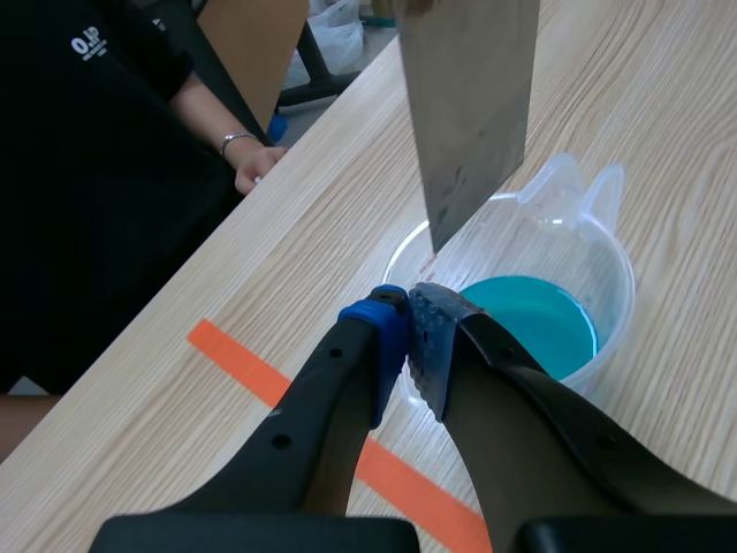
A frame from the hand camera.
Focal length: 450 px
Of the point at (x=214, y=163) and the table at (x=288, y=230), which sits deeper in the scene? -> Looks like the point at (x=214, y=163).
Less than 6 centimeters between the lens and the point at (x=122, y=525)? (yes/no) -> Yes.
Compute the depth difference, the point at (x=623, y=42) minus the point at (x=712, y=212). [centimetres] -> by 10.5 centimeters
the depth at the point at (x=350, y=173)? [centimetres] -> Approximately 37.7 centimeters.
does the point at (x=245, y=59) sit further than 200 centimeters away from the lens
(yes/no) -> No.
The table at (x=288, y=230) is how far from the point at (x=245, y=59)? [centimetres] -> Looks like 94.2 centimeters.
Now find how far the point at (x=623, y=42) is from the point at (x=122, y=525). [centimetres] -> 44.6 centimeters or so.
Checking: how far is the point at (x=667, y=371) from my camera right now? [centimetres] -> About 21.7 centimeters from the camera.
